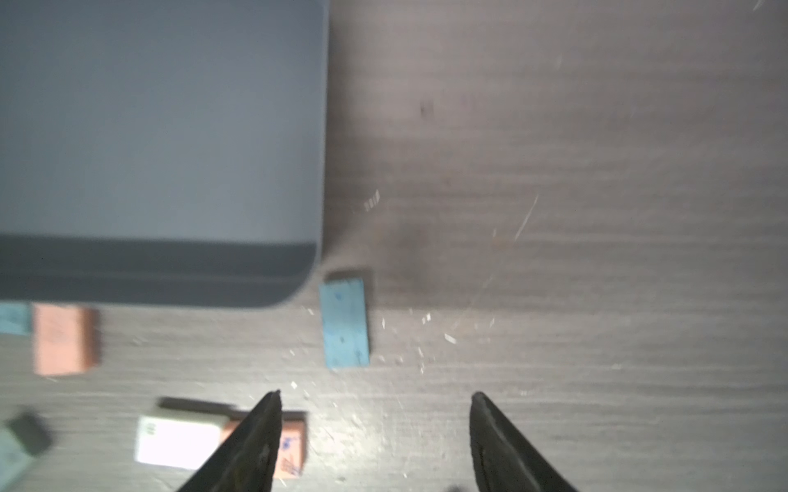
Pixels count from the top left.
the blue eraser at pixel <346, 339> left or right of hand - Left.
estimated depth of the blue eraser at pixel <346, 339> - 161 millimetres.
